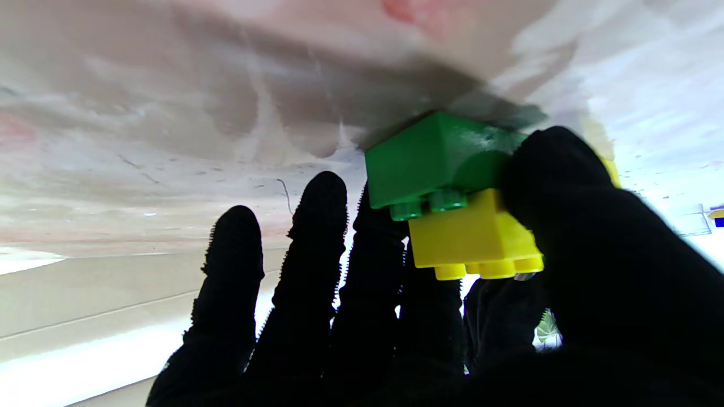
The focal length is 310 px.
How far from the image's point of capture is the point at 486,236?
0.076m

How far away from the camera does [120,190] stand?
12.3cm

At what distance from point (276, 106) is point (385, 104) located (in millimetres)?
26

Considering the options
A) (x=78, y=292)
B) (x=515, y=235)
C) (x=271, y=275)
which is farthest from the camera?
(x=271, y=275)

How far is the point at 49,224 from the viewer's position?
0.172 meters

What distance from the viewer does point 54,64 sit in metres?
0.052

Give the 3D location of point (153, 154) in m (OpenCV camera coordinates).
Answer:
(-0.059, -0.014, 0.091)

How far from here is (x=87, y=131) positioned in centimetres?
7.5

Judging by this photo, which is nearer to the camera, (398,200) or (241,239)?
(398,200)

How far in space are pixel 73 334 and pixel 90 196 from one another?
29.8 centimetres

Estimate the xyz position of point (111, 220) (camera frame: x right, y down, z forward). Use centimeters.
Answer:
(-13.9, 1.0, 17.7)

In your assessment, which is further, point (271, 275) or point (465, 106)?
point (271, 275)

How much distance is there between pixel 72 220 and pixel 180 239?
122 millimetres

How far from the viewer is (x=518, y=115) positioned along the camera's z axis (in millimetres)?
88

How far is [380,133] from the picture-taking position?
91 mm

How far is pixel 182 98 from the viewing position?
6.5 centimetres

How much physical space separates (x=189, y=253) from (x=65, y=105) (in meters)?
0.374

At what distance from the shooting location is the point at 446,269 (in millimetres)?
87

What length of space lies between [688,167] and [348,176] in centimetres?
21.0

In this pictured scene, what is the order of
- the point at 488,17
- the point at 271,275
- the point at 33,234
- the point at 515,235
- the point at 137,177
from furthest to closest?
the point at 271,275, the point at 33,234, the point at 137,177, the point at 515,235, the point at 488,17

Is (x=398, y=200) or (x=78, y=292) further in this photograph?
(x=78, y=292)

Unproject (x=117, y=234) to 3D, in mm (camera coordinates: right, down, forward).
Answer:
(-172, 24, 226)

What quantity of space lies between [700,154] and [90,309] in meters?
0.513
